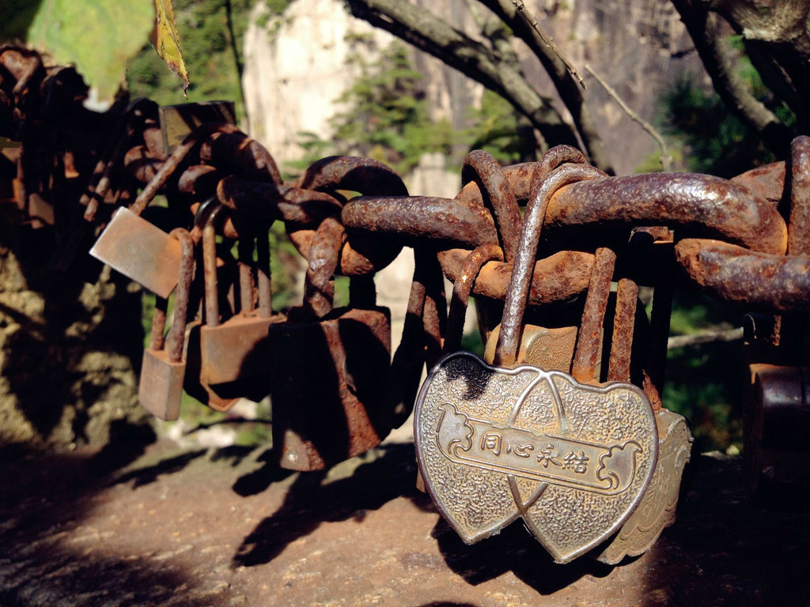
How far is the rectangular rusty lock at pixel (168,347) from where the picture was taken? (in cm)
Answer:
39.7 centimeters
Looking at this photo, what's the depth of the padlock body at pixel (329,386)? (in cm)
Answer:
35.5 centimeters
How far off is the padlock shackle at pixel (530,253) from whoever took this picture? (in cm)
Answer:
28.8 centimeters
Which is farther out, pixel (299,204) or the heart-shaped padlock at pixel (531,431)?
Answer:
pixel (299,204)
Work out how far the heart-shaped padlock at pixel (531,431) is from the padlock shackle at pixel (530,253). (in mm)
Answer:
44 millimeters
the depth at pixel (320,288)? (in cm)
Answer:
35.0 centimeters
